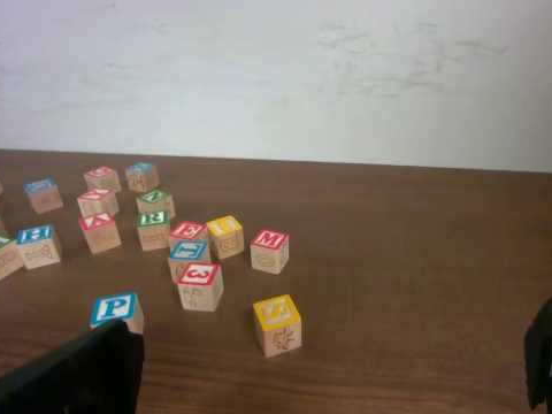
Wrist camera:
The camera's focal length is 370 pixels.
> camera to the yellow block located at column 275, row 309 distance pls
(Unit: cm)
29.5 cm from the camera.
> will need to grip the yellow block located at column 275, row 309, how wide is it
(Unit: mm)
Looks like 29 mm.
